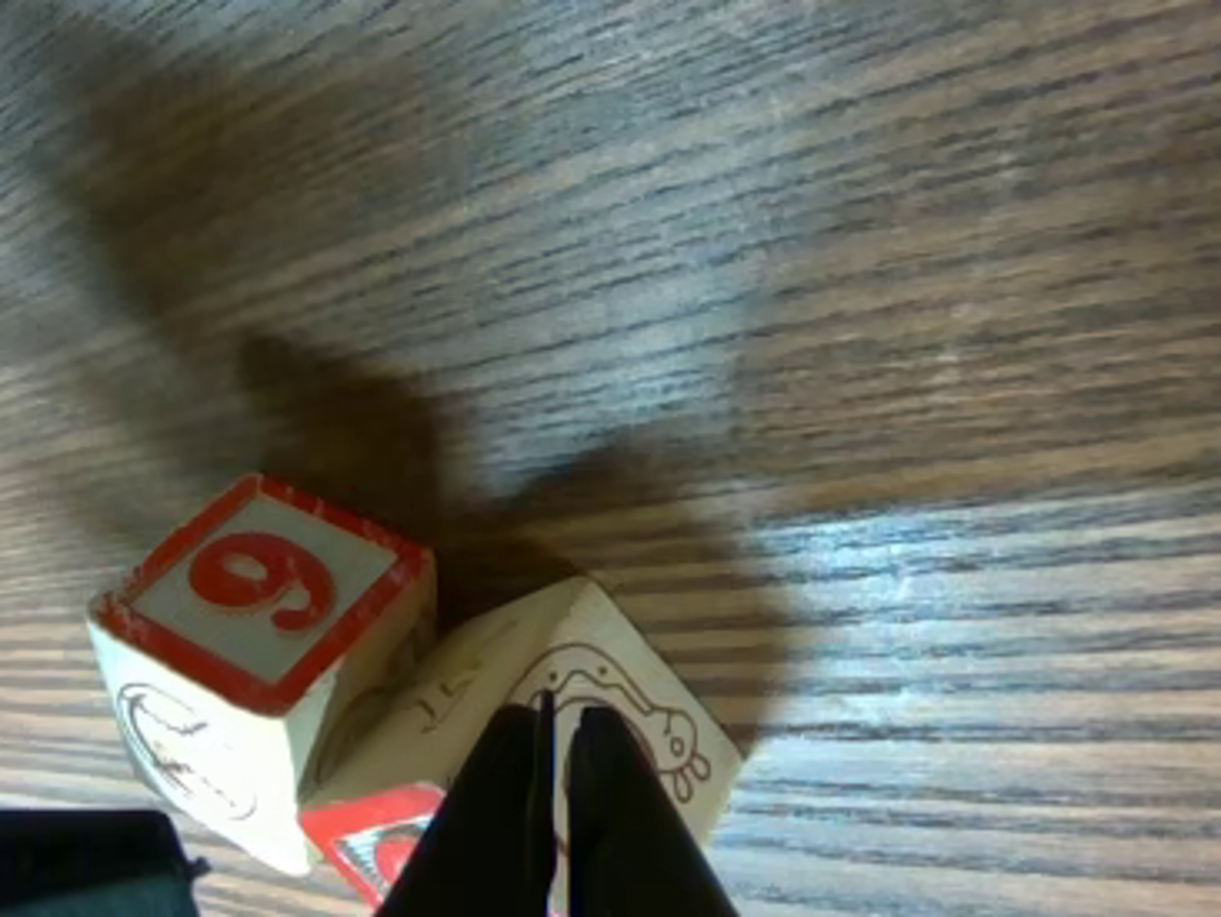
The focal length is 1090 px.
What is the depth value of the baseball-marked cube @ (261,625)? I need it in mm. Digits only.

119

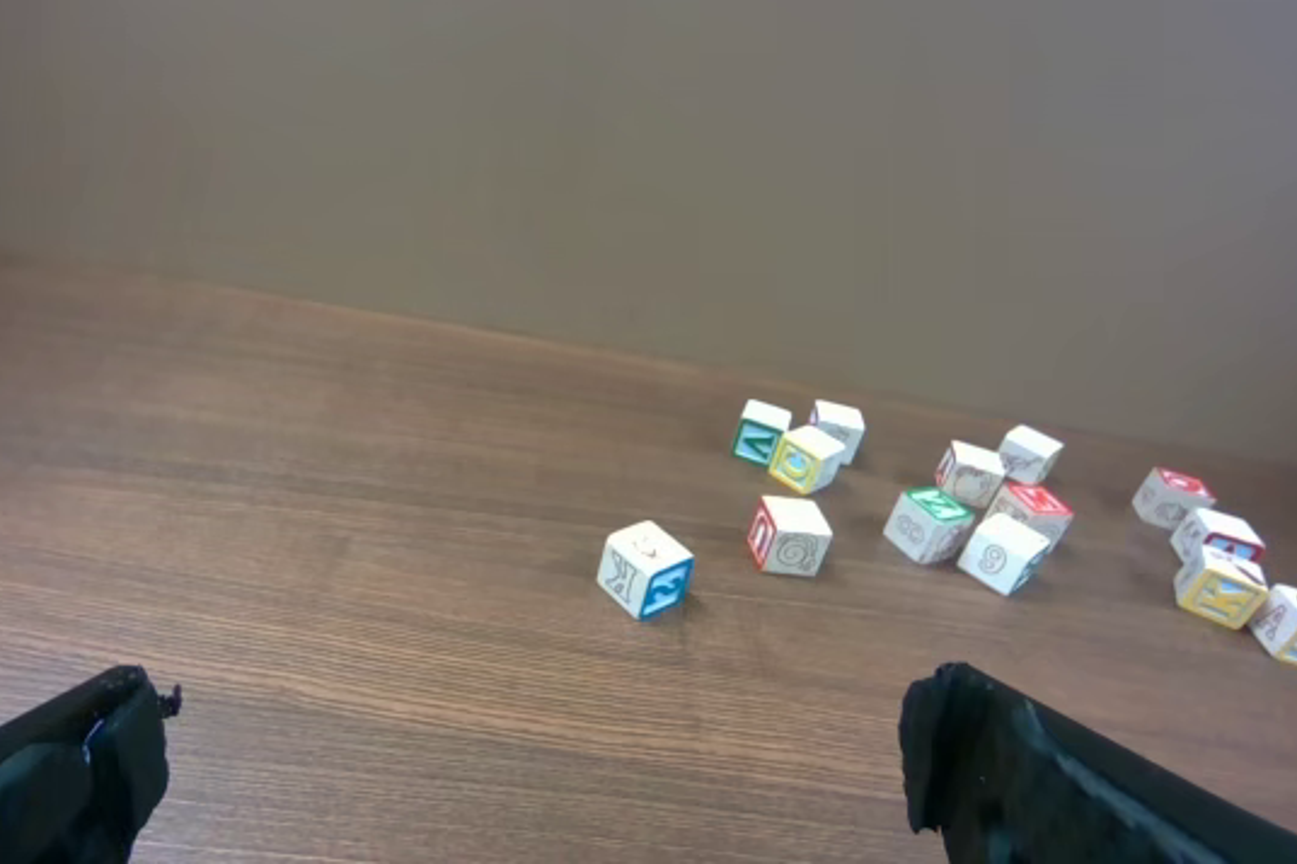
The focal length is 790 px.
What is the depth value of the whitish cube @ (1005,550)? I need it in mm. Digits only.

425

